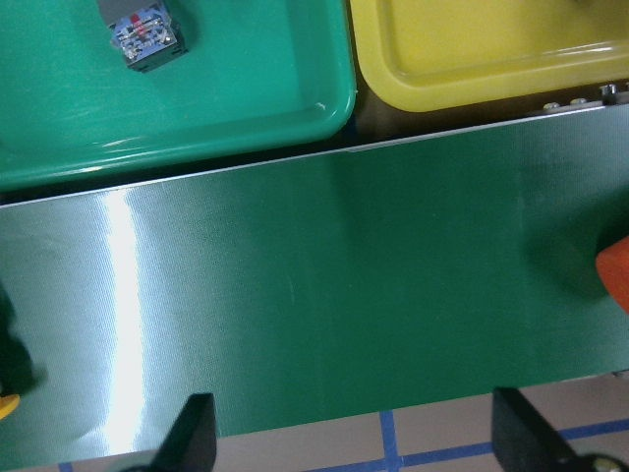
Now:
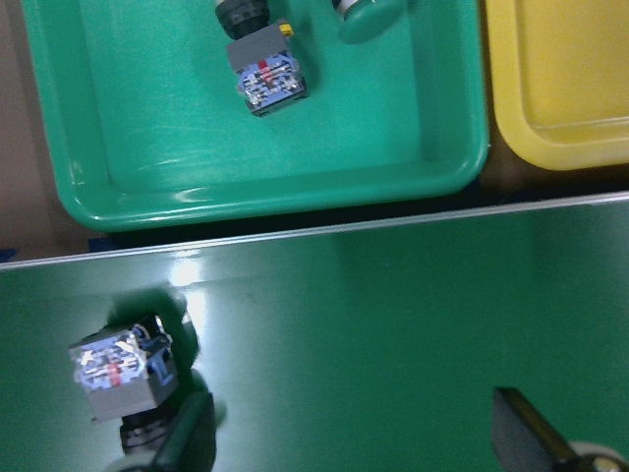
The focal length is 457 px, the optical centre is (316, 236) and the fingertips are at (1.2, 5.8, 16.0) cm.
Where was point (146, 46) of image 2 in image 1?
[25, 4]
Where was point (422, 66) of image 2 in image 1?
[295, 17]
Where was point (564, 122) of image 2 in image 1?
[424, 68]
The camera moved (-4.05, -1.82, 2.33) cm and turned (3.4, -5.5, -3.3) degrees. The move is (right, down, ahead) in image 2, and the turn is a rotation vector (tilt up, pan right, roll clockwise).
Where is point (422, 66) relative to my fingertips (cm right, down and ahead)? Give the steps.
In image 1: (295, 17)
Lens distortion: small
Without the rotation = (295, 17) rotated by (-3.4, 5.5, 3.3) degrees = (350, 50)
Disparity in x = 350 - 422 = -72 px
Pixels from centre = 350 - 316 = 34 px
Depth = (focal length * move right - pixels from centre * move ahead) / disparity = (457 * (-4.05) - 34 * 2.33) / (-72) = (-1850.85 - 79.22) / (-72) = -1930.07 / (-72) = 26.8 cm
Right of the camera = (x - centre x) * depth / focal length = (422 - 316) * 26.8 / 457 = 6.2 cm
Down from the camera = (y - centre y) * depth / focal length = (66 - 236) * 26.8 / 457 = -10.0 cm
Offset = (right, down, depth) - fingertips = (6.2, -10.0, 26.8) - (1.2, 5.8, 16.0) = (5.0, -15.8, 10.8) cm
Between the fingers? no
